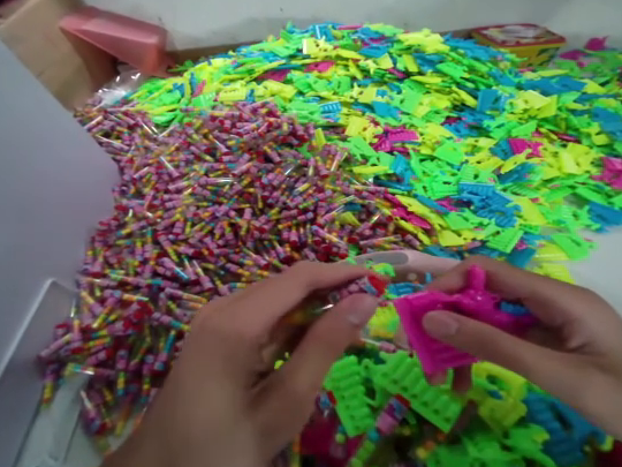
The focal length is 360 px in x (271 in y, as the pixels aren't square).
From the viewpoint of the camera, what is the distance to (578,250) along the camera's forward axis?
1.858ft

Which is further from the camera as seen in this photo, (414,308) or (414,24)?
(414,24)

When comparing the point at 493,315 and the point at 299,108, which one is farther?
the point at 299,108

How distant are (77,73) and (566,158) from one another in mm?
1015

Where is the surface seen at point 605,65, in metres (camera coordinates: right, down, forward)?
(0.840, -0.632, 0.935)

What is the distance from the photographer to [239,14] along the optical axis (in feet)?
2.737

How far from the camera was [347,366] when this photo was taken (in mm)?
314

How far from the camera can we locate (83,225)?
0.547 meters

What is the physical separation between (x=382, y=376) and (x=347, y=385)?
0.100 ft

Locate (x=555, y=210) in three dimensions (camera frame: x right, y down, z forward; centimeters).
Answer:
(40.0, -5.4, 60.3)

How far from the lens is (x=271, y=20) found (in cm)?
85.9

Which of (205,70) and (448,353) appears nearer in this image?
(448,353)

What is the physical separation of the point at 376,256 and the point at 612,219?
1.449 feet

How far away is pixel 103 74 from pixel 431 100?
836 millimetres

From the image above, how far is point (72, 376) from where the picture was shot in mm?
476

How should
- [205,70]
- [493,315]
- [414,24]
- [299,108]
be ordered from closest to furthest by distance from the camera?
[493,315]
[299,108]
[205,70]
[414,24]

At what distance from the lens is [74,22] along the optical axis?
709 mm

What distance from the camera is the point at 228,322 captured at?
16.4cm

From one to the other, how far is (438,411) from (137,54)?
39.33 inches

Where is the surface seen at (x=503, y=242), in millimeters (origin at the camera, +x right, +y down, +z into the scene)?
(273, 12, 535)

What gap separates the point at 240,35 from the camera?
0.892 meters

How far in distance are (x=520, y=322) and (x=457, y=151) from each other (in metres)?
0.536

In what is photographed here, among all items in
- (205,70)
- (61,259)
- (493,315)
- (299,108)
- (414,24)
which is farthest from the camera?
(414,24)
